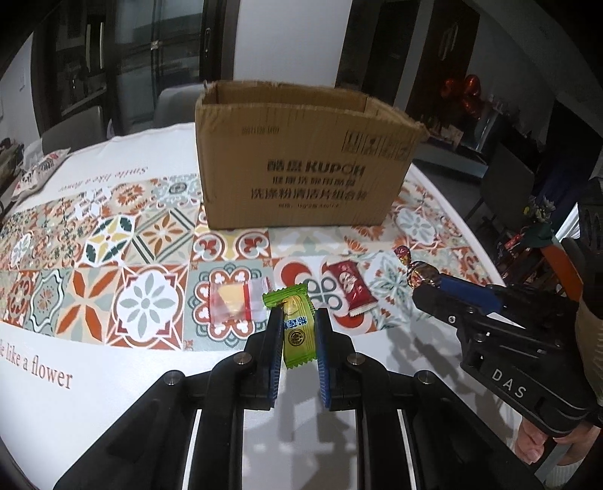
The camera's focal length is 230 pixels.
> distance from camera to the green foil-wrapped candy at (x=296, y=328)?
125 millimetres
> How far from the spot at pixel (x=132, y=193) is the green foil-wrapped candy at (x=296, y=328)?
354 millimetres
> How much distance lies between the spot at pixel (x=395, y=297) and the spot at pixel (x=317, y=329), point to point?
165 millimetres
> Tell me the distance from the viewpoint to the spot at pixel (x=317, y=329).
108 millimetres
> Are the camera and the spot at pixel (x=387, y=235) separated by more than 100 millimetres?
yep
> Estimate depth: the spot at pixel (x=132, y=193).
299 millimetres
> If I'm looking through this camera, how far away is the spot at pixel (x=148, y=319)?
184 millimetres
